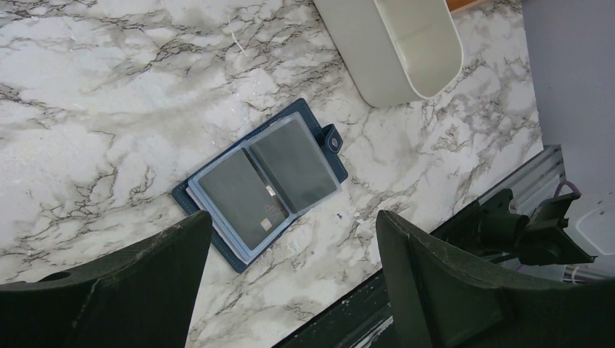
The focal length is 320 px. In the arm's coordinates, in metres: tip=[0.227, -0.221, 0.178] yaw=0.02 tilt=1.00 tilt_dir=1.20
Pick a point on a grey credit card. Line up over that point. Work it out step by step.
Grey credit card: at (233, 186)
Where the gripper would land: (212, 201)
Offset right in the picture ≈ 0.019 m
Offset up in the picture ≈ 0.014 m
Picture right, in the arm's axes = (cos(yaw), sin(yaw)) = (cos(0.02), sin(0.02)) = (1.000, 0.020)
Picture up, in the arm's axes = (-sin(yaw), cos(yaw)) = (-0.020, 1.000)
Move = offset right * picture right + offset up * picture up = 0.019 * (1.000, 0.020) + 0.014 * (-0.020, 1.000) = (0.019, 0.014) m
New position = tip + move = (0.227, -0.221) + (0.019, 0.014) = (0.246, -0.207) m
Length of the move = sqrt(0.019^2 + 0.014^2) = 0.024 m
Lined up to begin with (within 0.02 m)? 0.024 >= 0.02, so no
